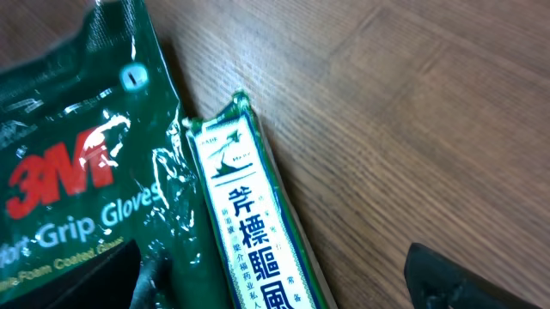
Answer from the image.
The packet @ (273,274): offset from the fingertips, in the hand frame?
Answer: right 1 millimeter, then down 3 millimeters, then back 6 millimeters
